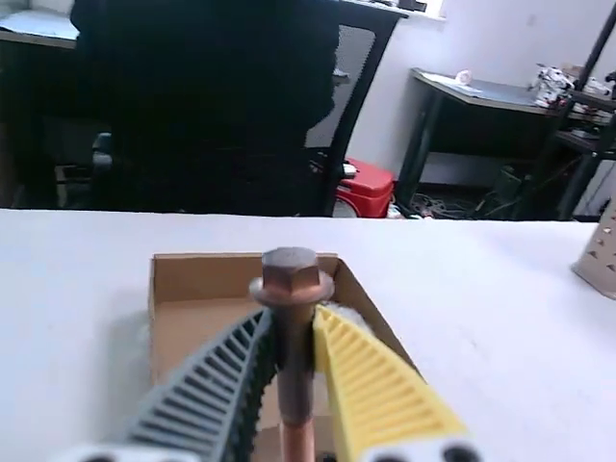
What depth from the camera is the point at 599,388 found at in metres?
0.350

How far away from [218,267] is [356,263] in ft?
0.567

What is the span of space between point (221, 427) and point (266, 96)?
66.8cm

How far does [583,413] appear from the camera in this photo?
0.323 metres

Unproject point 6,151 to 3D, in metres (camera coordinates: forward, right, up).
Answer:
(1.239, -0.862, 0.229)

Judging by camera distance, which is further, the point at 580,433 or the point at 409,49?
the point at 409,49

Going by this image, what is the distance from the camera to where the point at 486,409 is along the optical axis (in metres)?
0.310

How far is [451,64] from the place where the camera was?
6.978ft

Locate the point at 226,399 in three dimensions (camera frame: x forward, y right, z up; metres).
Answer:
(0.093, -0.018, -0.036)

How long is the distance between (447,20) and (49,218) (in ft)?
6.772

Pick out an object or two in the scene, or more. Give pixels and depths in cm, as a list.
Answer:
- bolt (291, 279): 11.3 cm
- box (203, 290): 34.9 cm

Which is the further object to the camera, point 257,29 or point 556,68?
point 556,68

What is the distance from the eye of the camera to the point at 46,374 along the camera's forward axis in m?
0.273

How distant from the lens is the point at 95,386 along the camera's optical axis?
0.891 ft

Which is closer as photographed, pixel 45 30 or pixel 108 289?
pixel 108 289

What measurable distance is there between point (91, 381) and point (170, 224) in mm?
221

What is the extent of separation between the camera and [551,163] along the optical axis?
1923 millimetres

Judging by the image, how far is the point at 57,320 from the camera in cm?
31.6
